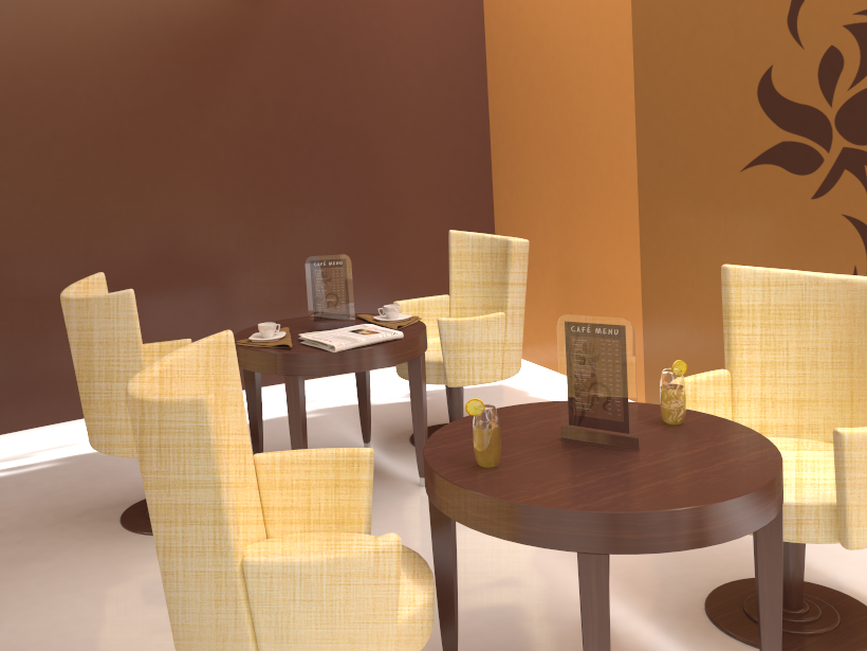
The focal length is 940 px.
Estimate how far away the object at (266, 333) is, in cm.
406.3
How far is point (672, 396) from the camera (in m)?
2.510
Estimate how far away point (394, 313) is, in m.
4.277
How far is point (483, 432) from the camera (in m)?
2.273
